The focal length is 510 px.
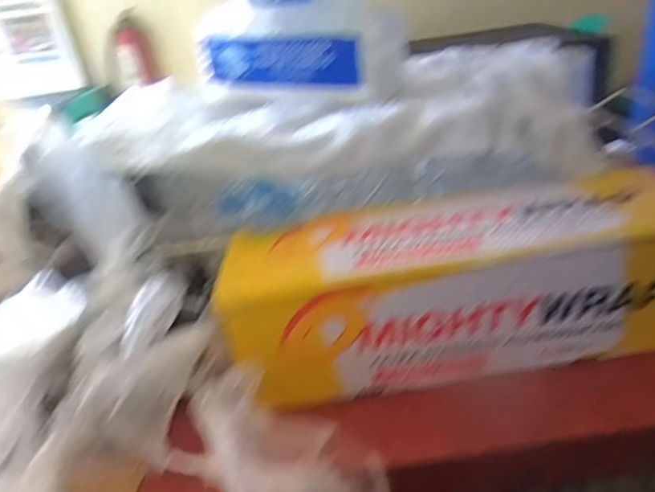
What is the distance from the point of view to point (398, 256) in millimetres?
352

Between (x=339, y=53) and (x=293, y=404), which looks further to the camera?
(x=339, y=53)

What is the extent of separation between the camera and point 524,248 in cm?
34.3

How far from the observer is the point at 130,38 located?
2516 millimetres

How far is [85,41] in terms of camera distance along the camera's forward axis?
101.07 inches

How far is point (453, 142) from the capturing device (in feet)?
1.411

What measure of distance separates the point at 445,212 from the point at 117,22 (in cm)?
256.1

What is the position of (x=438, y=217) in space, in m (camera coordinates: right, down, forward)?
(0.086, -0.022, 0.391)

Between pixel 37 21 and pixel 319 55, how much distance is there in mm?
2540

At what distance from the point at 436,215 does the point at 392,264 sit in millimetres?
70

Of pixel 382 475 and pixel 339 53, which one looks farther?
pixel 339 53

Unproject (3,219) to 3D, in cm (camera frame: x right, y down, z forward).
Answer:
(-26.9, -2.2, 44.4)

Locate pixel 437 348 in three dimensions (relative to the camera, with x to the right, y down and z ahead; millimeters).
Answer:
(82, 76, 376)

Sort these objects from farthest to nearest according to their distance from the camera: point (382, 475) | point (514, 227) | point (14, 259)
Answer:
point (14, 259) > point (514, 227) > point (382, 475)

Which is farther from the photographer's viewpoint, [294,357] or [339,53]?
[339,53]

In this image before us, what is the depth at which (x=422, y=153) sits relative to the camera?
1.460ft

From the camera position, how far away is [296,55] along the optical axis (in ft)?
1.626

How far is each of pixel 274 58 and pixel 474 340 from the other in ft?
1.081

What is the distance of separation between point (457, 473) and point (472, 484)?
0.93 inches

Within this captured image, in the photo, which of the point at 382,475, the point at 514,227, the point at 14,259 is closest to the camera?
the point at 382,475

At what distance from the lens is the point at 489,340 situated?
372 millimetres

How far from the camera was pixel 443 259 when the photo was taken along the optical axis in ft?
1.132

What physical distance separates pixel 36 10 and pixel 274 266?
264.7cm
